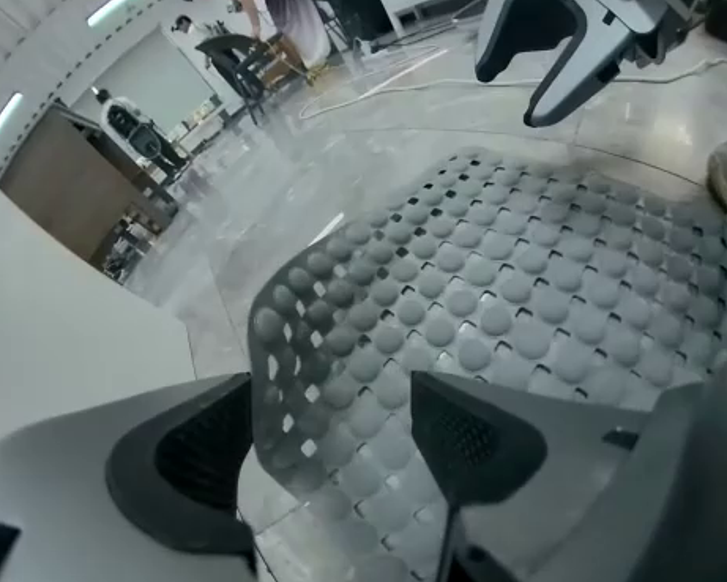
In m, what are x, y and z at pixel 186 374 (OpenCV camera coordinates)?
(-0.221, 0.114, 0.254)

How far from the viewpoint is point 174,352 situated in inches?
10.36

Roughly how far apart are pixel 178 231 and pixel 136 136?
8.114 feet

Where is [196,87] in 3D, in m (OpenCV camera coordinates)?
(-3.105, -3.821, 2.891)

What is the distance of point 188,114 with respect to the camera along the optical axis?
309.4cm

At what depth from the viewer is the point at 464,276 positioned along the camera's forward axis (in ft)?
0.614

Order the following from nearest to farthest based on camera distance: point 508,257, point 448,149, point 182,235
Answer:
point 508,257
point 448,149
point 182,235

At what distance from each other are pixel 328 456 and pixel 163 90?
5739mm

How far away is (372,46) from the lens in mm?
771

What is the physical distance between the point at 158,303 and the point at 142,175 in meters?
1.390

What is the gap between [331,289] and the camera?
0.196 meters

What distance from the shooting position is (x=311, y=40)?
40.02 inches

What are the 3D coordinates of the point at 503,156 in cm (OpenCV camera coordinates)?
(15.9, -14.3, 22.3)

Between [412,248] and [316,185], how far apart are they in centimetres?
24.8

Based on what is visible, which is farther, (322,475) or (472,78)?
(472,78)

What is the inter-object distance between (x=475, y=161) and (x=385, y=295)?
7.46 inches

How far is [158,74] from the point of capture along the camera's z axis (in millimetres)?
2336

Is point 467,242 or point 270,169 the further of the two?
point 270,169

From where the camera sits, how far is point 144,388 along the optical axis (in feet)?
0.584

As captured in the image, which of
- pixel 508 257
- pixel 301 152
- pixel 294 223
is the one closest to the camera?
pixel 508 257

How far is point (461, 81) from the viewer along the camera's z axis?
13.63 inches

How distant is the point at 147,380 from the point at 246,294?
16.3cm
